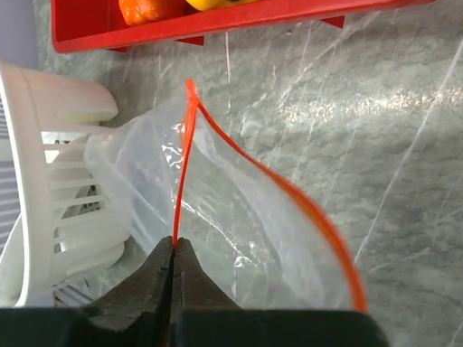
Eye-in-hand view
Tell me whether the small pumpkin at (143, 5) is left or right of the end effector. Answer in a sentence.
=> Relative to the gripper, the small pumpkin at (143, 5) is on the left.
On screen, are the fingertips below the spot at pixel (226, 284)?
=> No.
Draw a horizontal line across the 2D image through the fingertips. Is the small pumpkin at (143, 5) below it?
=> No.
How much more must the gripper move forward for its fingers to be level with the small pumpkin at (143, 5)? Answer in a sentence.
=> The along-axis distance from the fingertips to the small pumpkin at (143, 5) works out to 29.2 cm.
